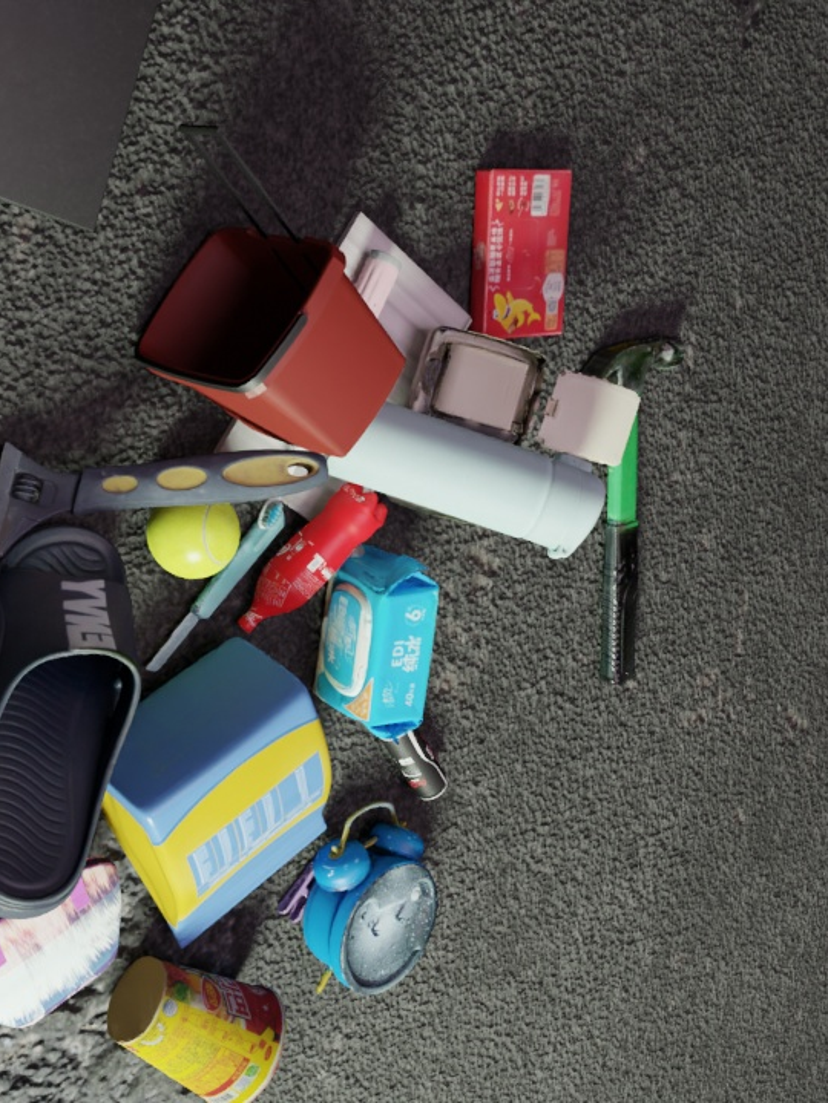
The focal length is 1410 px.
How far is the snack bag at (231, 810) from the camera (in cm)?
105.1
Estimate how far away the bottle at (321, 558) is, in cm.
106.3
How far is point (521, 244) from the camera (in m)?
1.123
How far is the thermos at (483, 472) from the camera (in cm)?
104.6
